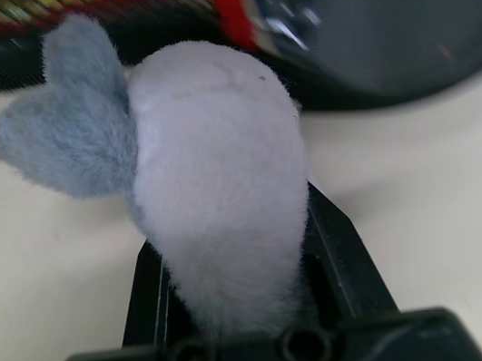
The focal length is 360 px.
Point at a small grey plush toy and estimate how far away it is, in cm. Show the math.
Position in the image: (194, 139)
Edge pixels: (45, 39), (300, 254)
Size in the image = √((300 - 45)² + (254 - 39)²) = 334 px
Physical size ≈ 5.9 cm
Depth = focal length · physical size / size in the image = 360 · 5.9 / 334 = 6.4 cm
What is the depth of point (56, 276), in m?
0.12
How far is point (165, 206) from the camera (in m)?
0.06
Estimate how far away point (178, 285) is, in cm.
6.3
